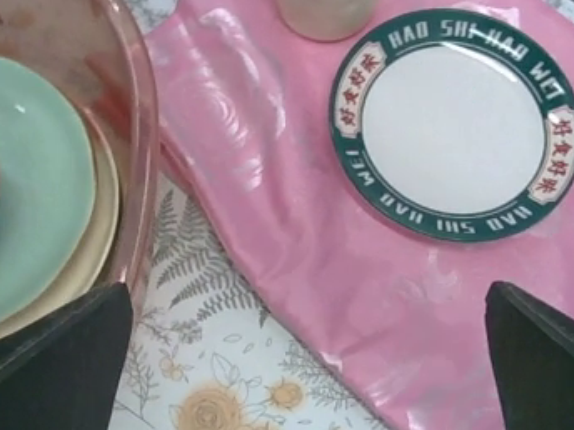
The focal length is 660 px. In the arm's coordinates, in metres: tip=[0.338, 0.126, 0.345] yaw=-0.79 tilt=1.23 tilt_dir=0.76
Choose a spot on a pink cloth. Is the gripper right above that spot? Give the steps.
Pink cloth: pixel (381, 299)
Where the gripper would land: (283, 407)
Gap right in the picture ~ 0.070 m
Gap up in the picture ~ 0.075 m
Picture right, in the arm's axes = (cos(yaw), sin(yaw)) = (cos(-0.79), sin(-0.79)) = (0.704, -0.710)
Picture up, in the arm's axes = (-sin(yaw), cos(yaw)) = (0.710, 0.704)
Move = gap right * picture right + gap up * picture up = 0.070 * (0.704, -0.710) + 0.075 * (0.710, 0.704) = (0.103, 0.003) m
Target = tip + move = (0.338, 0.126) + (0.103, 0.003) = (0.441, 0.129) m
Length of the move = sqrt(0.103**2 + 0.003**2) = 0.103 m
Lined up (within 0.02 m)? 0.103 >= 0.02, so no
